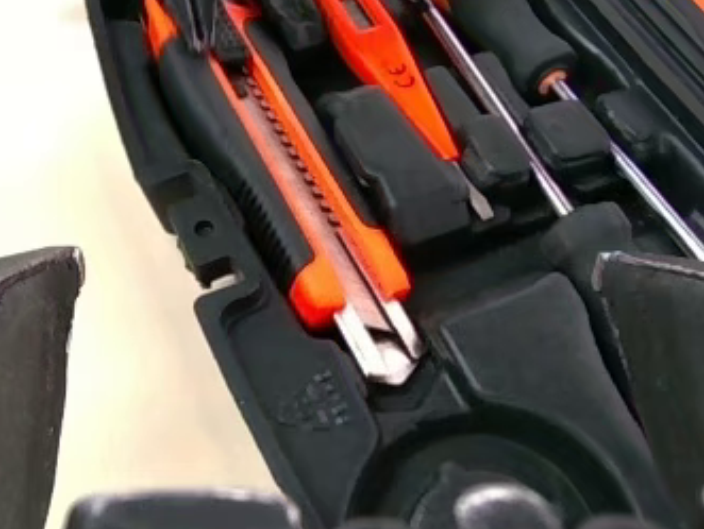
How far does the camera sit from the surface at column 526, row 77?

Somewhere near 9.5 inches.

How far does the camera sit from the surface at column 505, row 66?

About 9.7 inches.

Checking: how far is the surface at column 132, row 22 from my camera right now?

The surface at column 132, row 22 sits about 9.7 inches away.

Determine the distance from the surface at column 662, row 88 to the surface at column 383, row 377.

roughly 4.5 inches

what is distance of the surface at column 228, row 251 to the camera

7.8 inches from the camera.

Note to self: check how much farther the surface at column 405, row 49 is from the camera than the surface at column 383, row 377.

The surface at column 405, row 49 is farther by 2.1 inches.

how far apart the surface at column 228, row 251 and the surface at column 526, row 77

Looks like 4.0 inches.

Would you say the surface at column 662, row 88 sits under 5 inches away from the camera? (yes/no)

No

